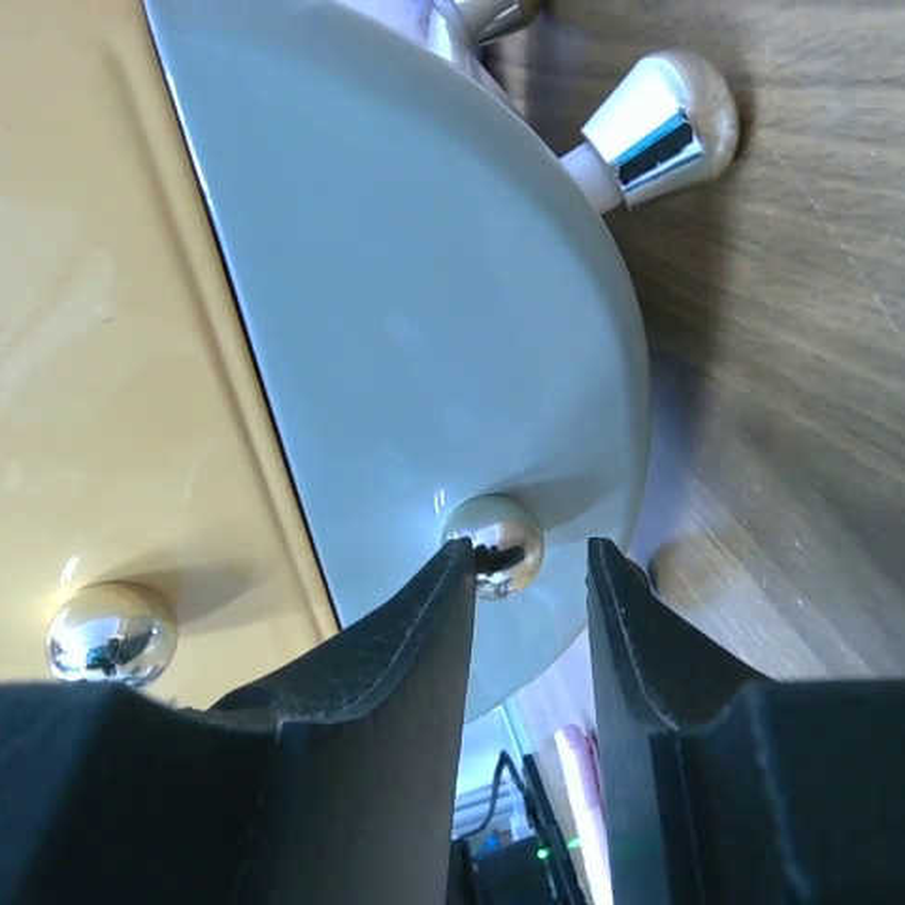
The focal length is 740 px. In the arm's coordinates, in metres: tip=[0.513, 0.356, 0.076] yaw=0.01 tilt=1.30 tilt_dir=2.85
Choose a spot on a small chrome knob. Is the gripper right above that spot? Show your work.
Small chrome knob: at (112, 632)
Where the gripper would land: (529, 554)
Error right in the picture ≈ -0.007 m
Error up in the picture ≈ -0.004 m
Picture right, in the arm's axes = (cos(yaw), sin(yaw)) = (cos(0.01), sin(0.01)) = (1.000, 0.010)
Picture up, in the arm's axes = (-sin(yaw), cos(yaw)) = (-0.010, 1.000)
Move = error right × picture right + error up × picture up = -0.007 × (1.000, 0.010) + (-0.004) × (-0.010, 1.000) = (-0.007, -0.004) m
Target = tip + move = (0.513, 0.356) + (-0.007, -0.004) = (0.506, 0.352) m
Distance to move = √((-0.007)² + (-0.004)²) = 0.008 m
Lined up (within 0.02 m)? 0.008 < 0.02, so yes
